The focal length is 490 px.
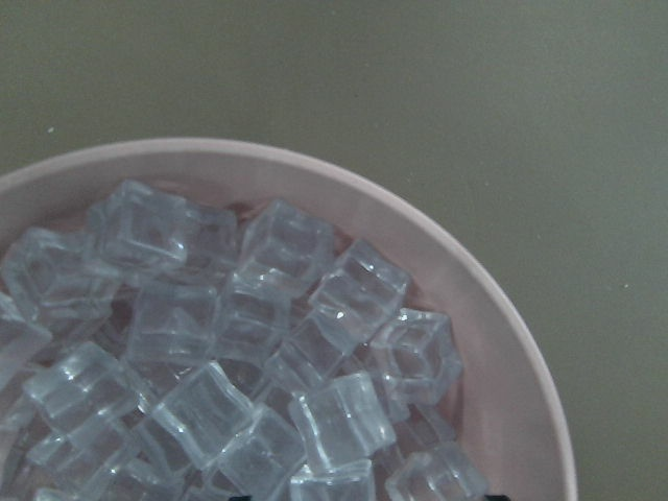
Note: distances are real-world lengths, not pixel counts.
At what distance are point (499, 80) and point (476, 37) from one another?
2.4 centimetres

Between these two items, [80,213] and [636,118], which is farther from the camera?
[636,118]

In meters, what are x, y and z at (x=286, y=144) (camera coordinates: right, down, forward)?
(-0.022, -0.049, 0.219)

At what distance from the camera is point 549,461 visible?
0.450 feet

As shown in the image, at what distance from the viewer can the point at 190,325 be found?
0.513 ft

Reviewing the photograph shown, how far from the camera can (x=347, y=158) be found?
0.223 meters

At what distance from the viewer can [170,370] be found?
157mm

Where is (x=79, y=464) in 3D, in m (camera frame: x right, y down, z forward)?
(-0.082, 0.068, 0.155)

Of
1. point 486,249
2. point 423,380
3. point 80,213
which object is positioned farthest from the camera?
point 486,249

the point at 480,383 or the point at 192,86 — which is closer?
the point at 480,383

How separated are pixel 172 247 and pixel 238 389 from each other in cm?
5.5

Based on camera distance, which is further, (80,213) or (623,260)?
(623,260)

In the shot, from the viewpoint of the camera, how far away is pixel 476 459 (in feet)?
0.546

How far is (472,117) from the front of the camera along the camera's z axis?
23.2 centimetres

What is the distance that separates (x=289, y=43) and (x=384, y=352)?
0.480 feet

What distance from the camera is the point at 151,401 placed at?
159mm

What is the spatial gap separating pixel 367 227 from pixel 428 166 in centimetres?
9.5

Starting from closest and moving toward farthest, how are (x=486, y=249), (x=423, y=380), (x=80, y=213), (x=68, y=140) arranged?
(x=80, y=213), (x=423, y=380), (x=68, y=140), (x=486, y=249)

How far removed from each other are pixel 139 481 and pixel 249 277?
0.266ft

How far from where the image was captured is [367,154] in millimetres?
225

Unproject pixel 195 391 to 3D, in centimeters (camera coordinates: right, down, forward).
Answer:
(-4.5, 4.5, 15.7)

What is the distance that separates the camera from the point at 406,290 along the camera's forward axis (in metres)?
0.161

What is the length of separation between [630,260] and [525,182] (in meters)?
0.068
